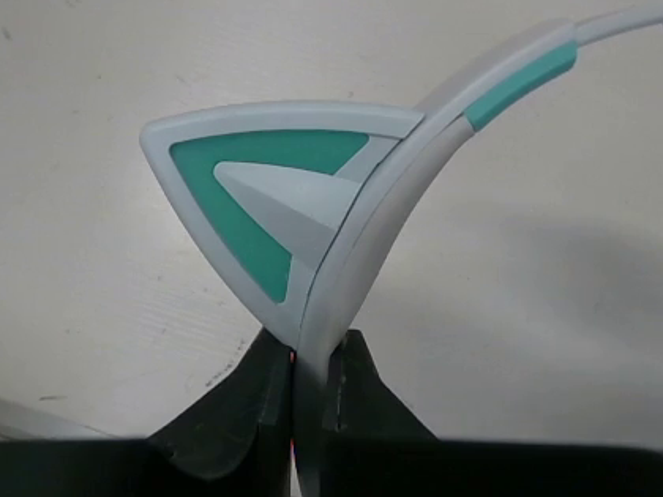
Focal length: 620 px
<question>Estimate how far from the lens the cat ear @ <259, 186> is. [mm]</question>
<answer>116 millimeters</answer>
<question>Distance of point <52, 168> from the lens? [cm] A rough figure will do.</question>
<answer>43 centimeters</answer>
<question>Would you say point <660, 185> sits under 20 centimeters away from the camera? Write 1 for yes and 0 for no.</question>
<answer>0</answer>
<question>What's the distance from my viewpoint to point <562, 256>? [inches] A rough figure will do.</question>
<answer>16 inches</answer>
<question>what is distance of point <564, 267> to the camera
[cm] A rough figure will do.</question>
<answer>41 centimeters</answer>
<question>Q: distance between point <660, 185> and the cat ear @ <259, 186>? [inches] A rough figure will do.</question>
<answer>15 inches</answer>
